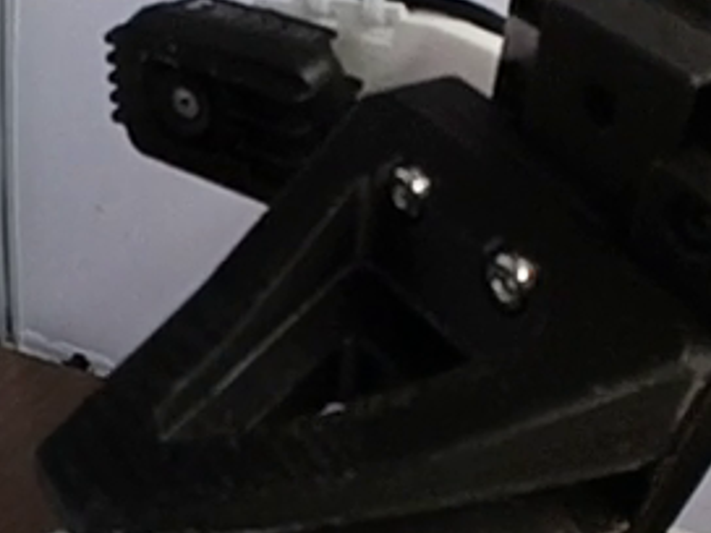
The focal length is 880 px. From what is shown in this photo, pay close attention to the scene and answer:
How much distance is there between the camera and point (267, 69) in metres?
0.17

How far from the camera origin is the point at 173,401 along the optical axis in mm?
104

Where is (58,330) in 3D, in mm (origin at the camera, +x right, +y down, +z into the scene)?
(-258, 55, 736)

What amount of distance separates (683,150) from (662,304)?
0.02 m

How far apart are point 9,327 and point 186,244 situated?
201mm

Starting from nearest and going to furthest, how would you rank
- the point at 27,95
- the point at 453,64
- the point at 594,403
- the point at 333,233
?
the point at 594,403, the point at 333,233, the point at 453,64, the point at 27,95

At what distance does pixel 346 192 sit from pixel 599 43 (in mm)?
40

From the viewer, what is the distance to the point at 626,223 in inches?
4.45

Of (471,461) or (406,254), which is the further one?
(406,254)

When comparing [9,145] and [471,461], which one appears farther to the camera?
[9,145]

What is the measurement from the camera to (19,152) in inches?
27.38

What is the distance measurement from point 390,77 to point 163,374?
0.299 feet

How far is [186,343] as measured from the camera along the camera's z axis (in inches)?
4.31

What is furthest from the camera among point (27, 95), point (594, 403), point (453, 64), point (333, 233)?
point (27, 95)

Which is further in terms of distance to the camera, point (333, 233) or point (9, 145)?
point (9, 145)

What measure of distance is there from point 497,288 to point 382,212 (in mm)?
22

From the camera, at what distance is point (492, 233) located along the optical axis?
0.372 feet

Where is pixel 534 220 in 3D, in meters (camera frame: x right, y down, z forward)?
(0.023, -0.006, 0.112)

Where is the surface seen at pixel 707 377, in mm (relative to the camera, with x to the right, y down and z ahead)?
(42, 13, 100)

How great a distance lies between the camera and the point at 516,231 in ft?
0.37

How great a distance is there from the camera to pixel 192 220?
2.160ft

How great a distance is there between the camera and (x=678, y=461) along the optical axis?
11.5 cm

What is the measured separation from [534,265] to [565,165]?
19 millimetres
